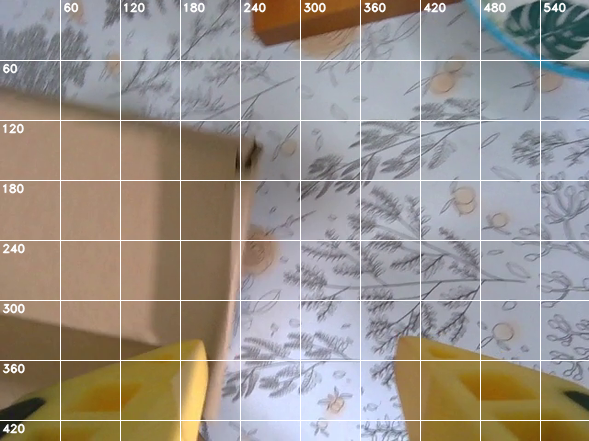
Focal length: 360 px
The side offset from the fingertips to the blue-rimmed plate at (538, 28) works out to 11.1cm to the right.
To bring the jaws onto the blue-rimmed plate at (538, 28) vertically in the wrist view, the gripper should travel 8.3cm up.
